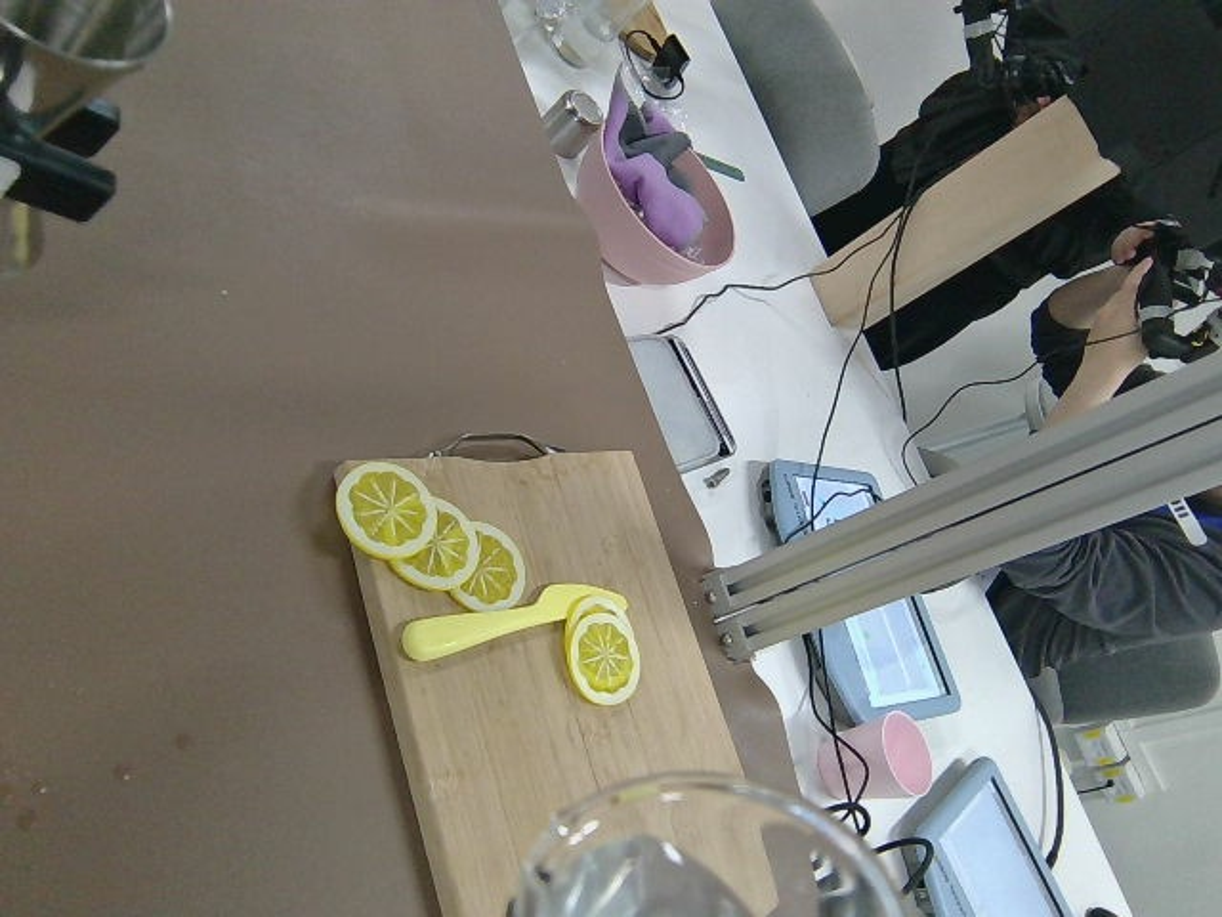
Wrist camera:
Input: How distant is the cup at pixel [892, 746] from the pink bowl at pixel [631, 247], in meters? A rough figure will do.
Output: About 0.53 meters
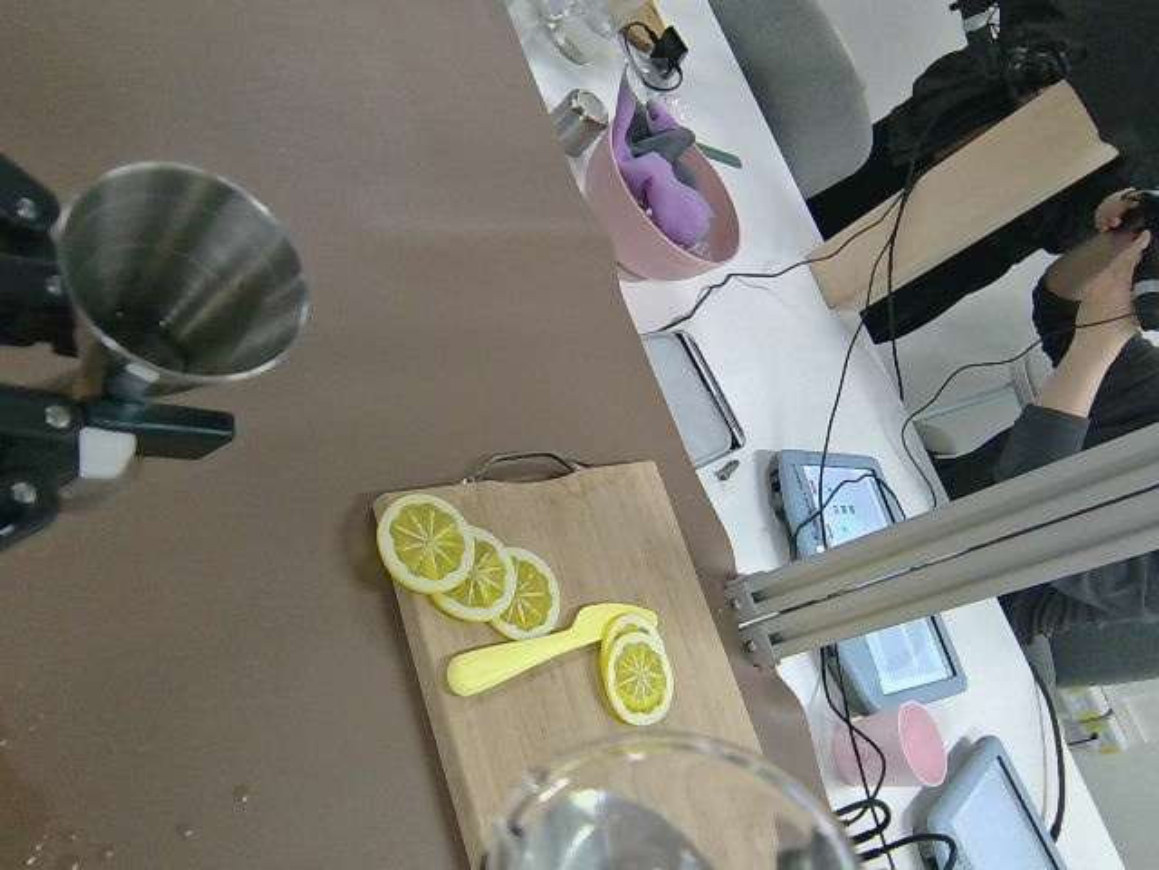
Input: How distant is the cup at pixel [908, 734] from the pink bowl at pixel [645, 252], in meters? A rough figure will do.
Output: About 0.53 meters
